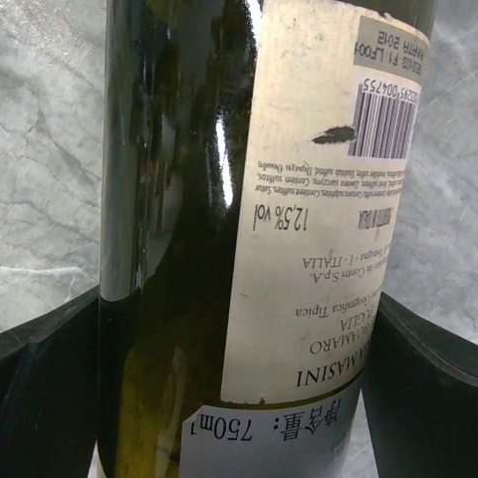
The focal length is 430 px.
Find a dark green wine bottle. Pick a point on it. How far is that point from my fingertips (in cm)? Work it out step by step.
Where the fingertips would meet: at (236, 291), depth: about 14.9 cm
Dark green wine bottle: at (261, 99), depth: about 7.5 cm
Forward = object depth - fingertip depth = 7.5 - 14.9 = -7.4 cm
Right of the fingertips: about 0.7 cm
Down from the fingertips: about -4.3 cm
Total distance = sqrt(forward^2 + right^2 + down^2) = sqrt((-7.4)^2 + 0.7^2 + (-4.3)^2) = 8.6 cm
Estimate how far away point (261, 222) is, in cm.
8.1
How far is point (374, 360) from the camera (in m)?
0.118
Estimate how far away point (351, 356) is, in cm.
10.1
